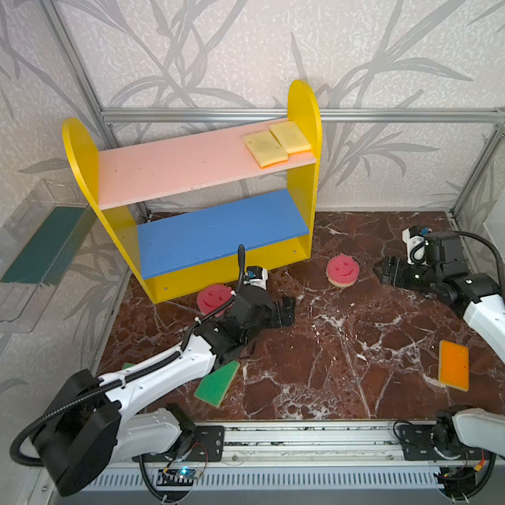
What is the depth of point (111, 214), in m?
0.69
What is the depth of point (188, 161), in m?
0.78
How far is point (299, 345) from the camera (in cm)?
90.9
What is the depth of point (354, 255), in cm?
109.9
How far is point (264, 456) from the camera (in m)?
0.74
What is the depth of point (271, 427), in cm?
78.6
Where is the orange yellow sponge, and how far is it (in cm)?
(454, 362), 86.5 cm
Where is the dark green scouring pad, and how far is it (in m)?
(50, 251), 0.646 m
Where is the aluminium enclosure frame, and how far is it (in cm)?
(157, 115), 95.4 cm
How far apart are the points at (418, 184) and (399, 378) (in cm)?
69.1
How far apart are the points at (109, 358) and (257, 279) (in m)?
0.49
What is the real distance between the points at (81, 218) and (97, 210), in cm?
6.0
